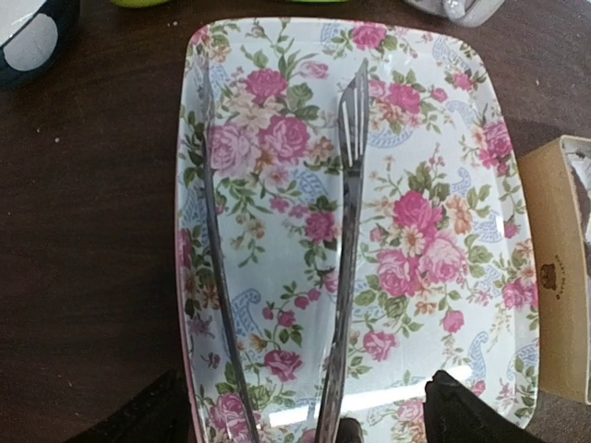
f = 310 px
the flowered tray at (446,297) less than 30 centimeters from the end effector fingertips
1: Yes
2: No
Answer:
1
